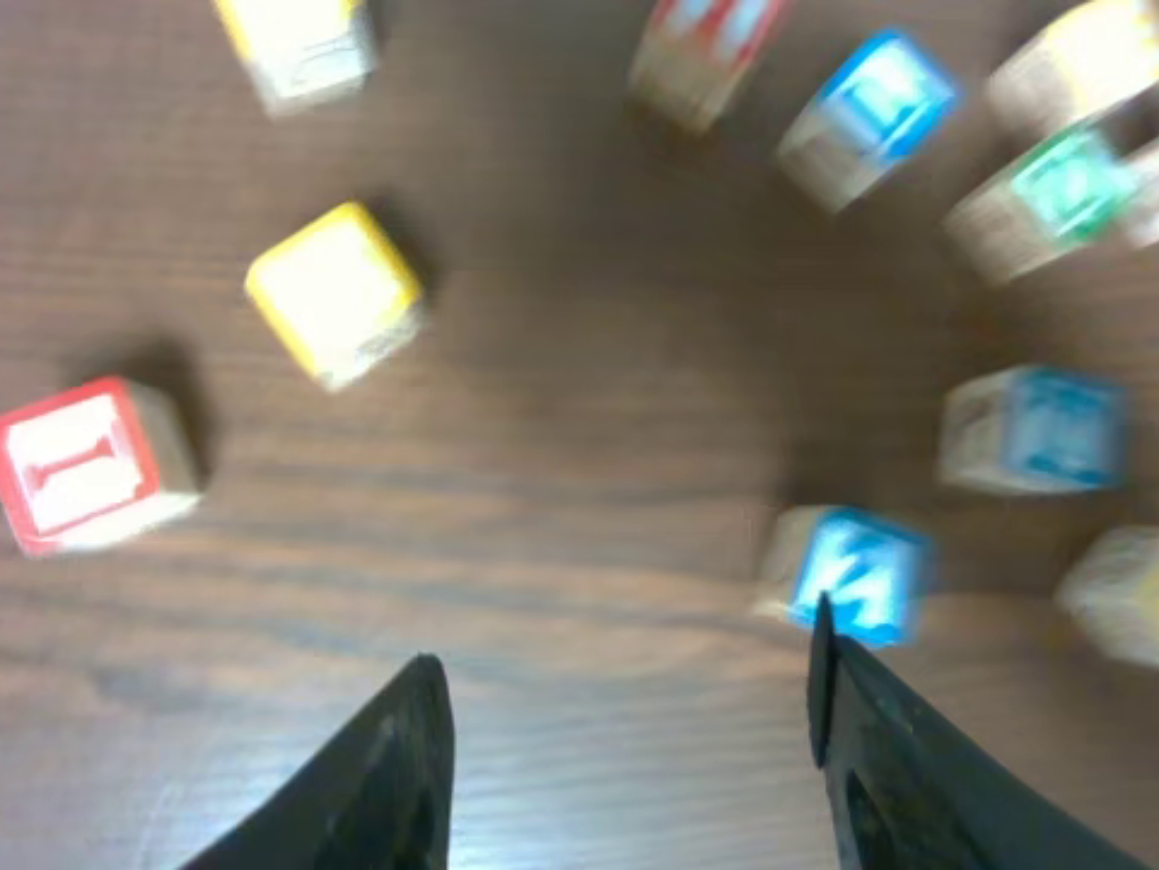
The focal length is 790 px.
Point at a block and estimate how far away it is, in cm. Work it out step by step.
Position in the image: (88, 460)
Edge pixels: (65, 394), (119, 541)
Span in pixels = √((119 − 65)² + (541 − 394)²) = 157 px
Real span ≈ 3.6 cm
Distance from the camera = focal length × real span ÷ span in pixels = 790 × 3.6 ÷ 157 = 18.1 cm
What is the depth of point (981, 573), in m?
0.242
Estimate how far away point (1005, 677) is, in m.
0.239
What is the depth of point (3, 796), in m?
0.194
